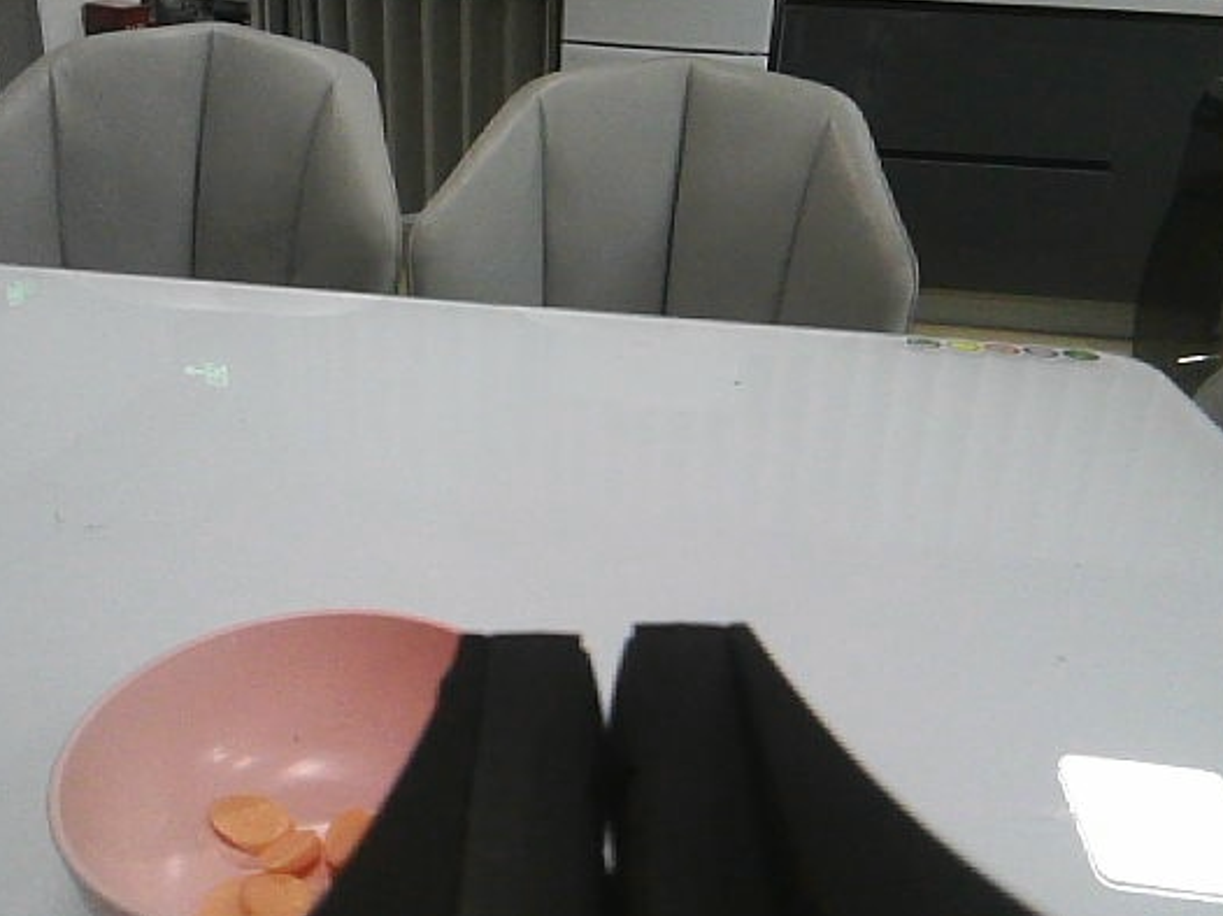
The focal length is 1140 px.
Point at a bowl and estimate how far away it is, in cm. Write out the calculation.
Location: (303, 710)
Endpoints: (124, 681), (327, 820)
Size in the image = √((327 − 124)² + (820 − 681)²) = 246 px
Physical size ≈ 7.7 cm
Distance from the camera = focal length × physical size / size in the image = 1140 × 7.7 / 246 = 35.7 cm
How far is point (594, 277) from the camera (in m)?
1.155
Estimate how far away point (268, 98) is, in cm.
117.0
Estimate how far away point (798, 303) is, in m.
1.081
